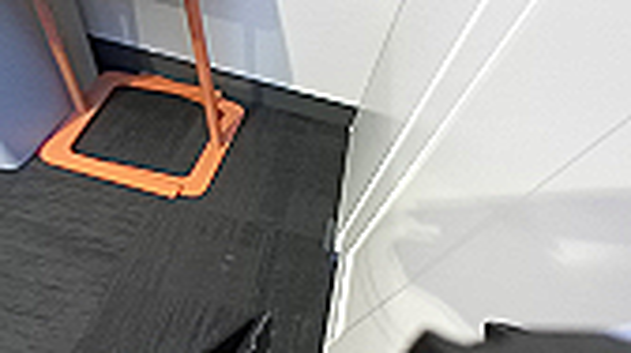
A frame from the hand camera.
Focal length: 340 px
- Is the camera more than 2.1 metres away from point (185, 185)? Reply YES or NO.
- NO.
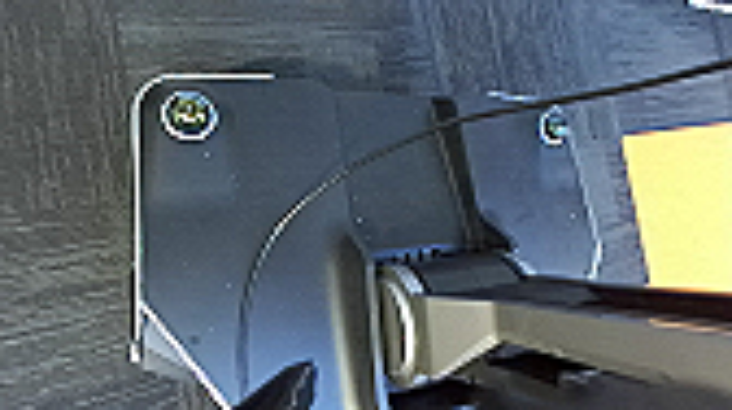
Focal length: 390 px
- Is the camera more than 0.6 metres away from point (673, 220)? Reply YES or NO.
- YES.
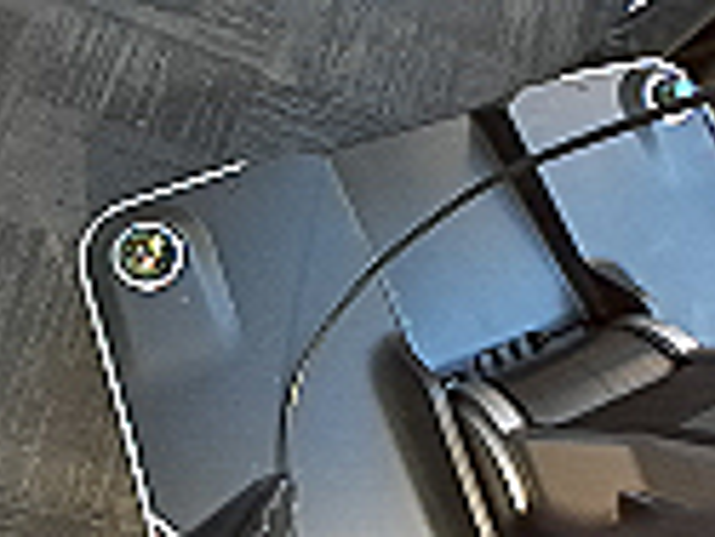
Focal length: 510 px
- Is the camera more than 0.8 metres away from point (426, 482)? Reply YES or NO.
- NO.
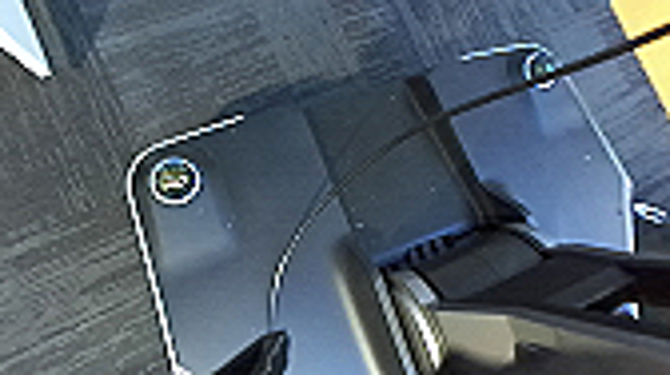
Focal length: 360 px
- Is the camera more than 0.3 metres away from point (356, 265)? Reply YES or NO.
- YES.
